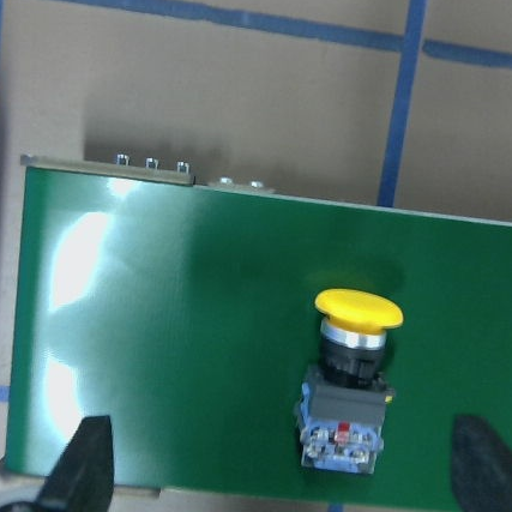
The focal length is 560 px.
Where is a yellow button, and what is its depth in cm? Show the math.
Pixel: (354, 311)
Endpoints: (316, 303), (402, 320)
Size in the image = sqrt((402 - 316)^2 + (320 - 303)^2) = 88 px
True size ≈ 4.0 cm
Depth = focal length * true size / size in the image = 560 * 4.0 / 88 = 25.5 cm
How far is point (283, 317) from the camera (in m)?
0.27
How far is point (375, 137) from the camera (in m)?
0.33
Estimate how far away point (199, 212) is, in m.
0.26
